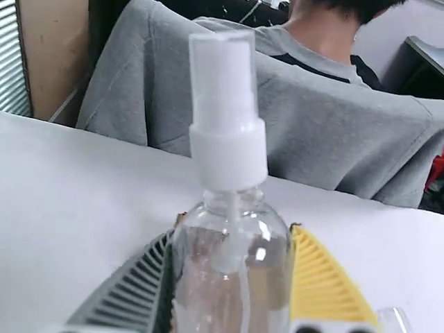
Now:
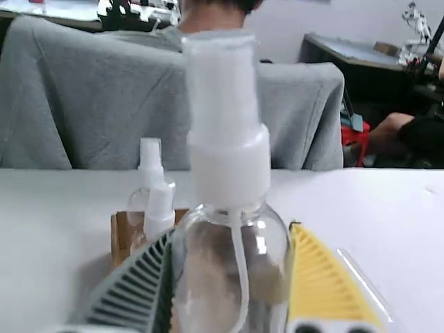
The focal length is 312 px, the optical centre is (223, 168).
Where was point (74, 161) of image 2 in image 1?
[151, 140]
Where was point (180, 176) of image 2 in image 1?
hidden
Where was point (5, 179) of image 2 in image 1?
[87, 140]
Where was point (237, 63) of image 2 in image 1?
moved
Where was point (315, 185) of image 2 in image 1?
[382, 220]
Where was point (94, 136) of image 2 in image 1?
[176, 121]
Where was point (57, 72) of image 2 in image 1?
[159, 56]
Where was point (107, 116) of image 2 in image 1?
[194, 106]
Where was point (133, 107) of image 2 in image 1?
hidden
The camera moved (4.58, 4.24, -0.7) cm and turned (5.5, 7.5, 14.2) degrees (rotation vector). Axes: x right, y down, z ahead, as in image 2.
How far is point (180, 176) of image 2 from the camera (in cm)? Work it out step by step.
In image 1: hidden, so can't triangulate
Estimated depth ~ 45.2 cm
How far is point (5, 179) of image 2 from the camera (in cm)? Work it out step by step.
In image 1: (87, 140)
Lens distortion: small
With the camera's turn undone = (87, 140) rotated by (-5.5, -7.5, -14.2) degrees = (36, 211)
Disparity in y = 211 - 179 = 32 px
Pixels from centre = 211 - 168 = 43 px
Depth = (focal length * move down - pixels from centre * move ahead) / disparity = (312 * 4.24 - 43 * (-0.7)) / 32 = (1322.88 - (-30.1)) / 32 = 1352.98 / 32 = 42.3 cm
